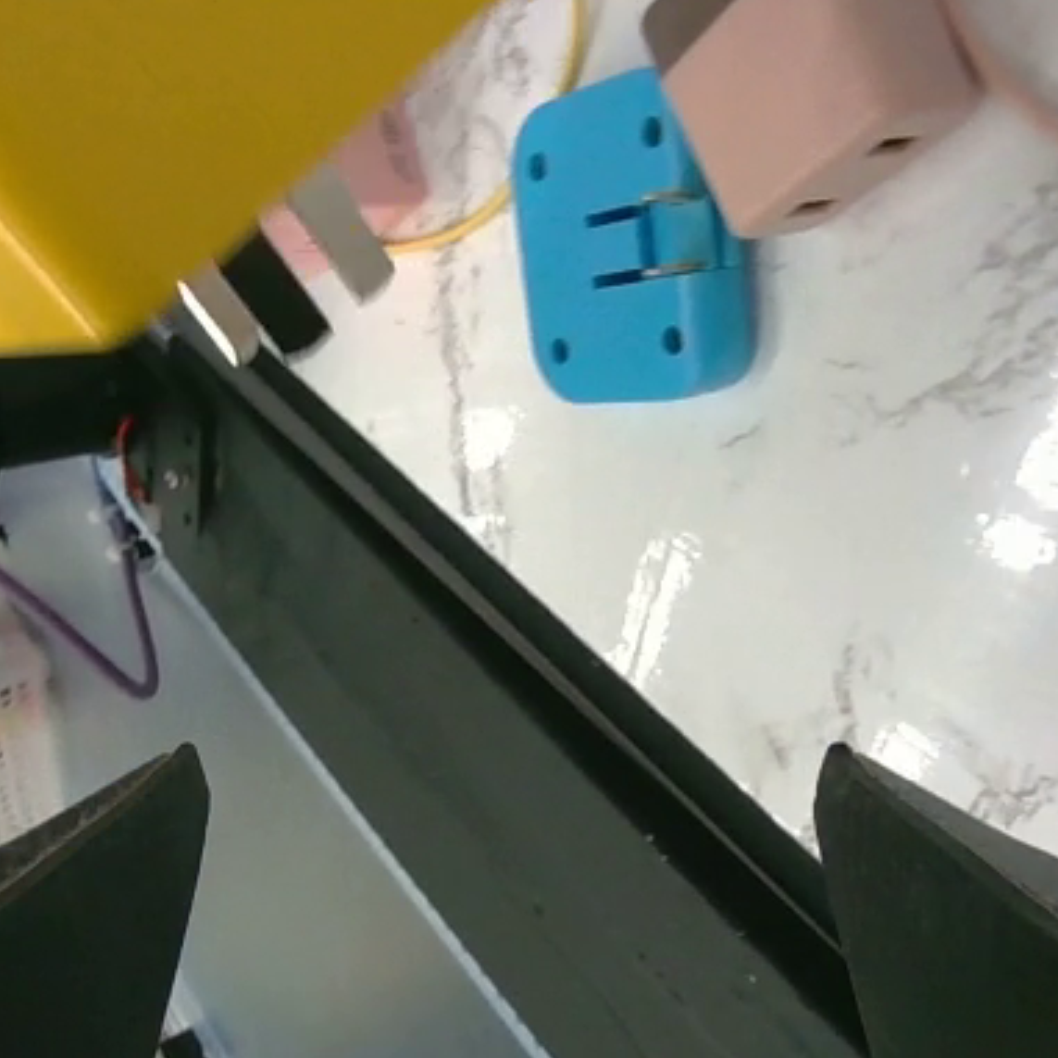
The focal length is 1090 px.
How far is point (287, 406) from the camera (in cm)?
41.0
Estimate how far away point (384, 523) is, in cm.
37.5
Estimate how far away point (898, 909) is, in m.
0.118
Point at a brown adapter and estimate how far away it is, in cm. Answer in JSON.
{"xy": [815, 70], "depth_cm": 16.8}
